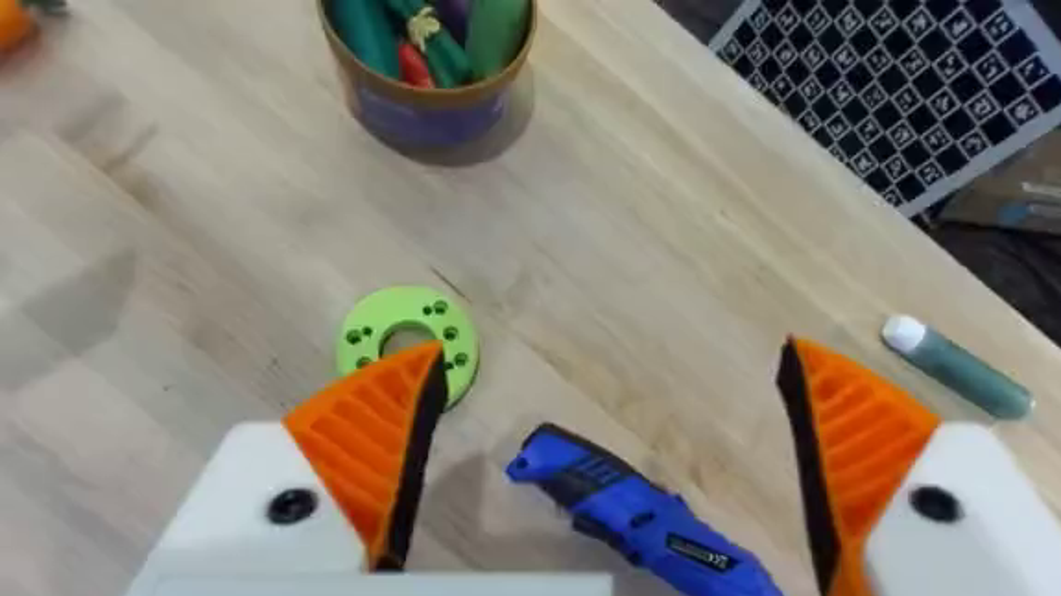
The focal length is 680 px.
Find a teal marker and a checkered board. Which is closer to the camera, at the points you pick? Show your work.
Teal marker: at (958, 366), depth ≈ 54.7 cm
Checkered board: at (914, 80), depth ≈ 143.3 cm
Compare the depths: 54.7 < 143.3
Closer to the camera: teal marker
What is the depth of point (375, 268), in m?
0.47
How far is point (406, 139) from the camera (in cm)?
47.0
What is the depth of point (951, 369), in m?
0.55
